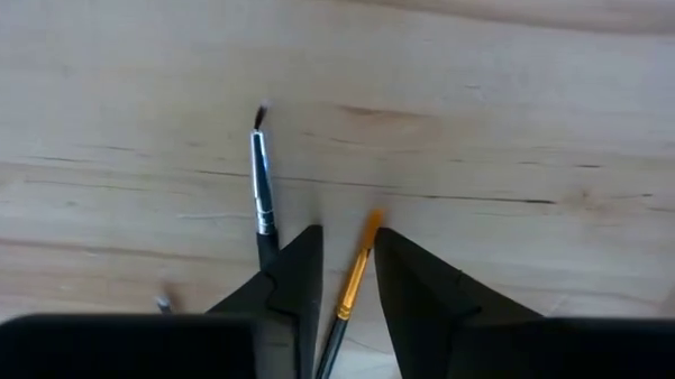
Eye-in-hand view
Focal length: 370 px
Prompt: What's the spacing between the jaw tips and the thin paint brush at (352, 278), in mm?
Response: About 15 millimeters from the thin paint brush at (352, 278).

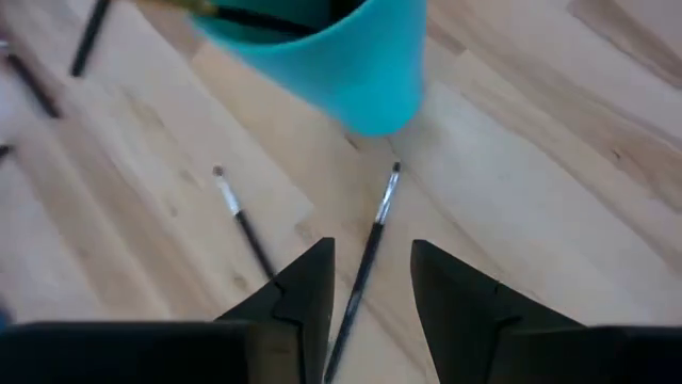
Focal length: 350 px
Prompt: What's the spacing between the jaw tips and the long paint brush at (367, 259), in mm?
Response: About 99 millimeters from the long paint brush at (367, 259).

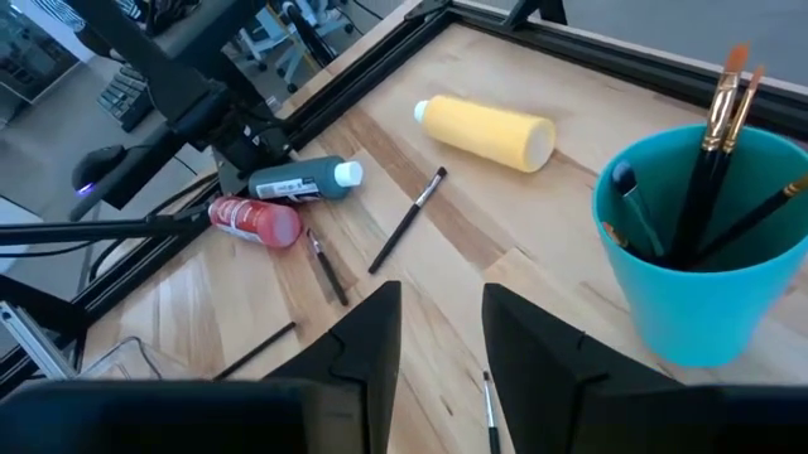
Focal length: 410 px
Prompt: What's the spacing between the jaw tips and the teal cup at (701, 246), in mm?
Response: About 165 millimeters from the teal cup at (701, 246).

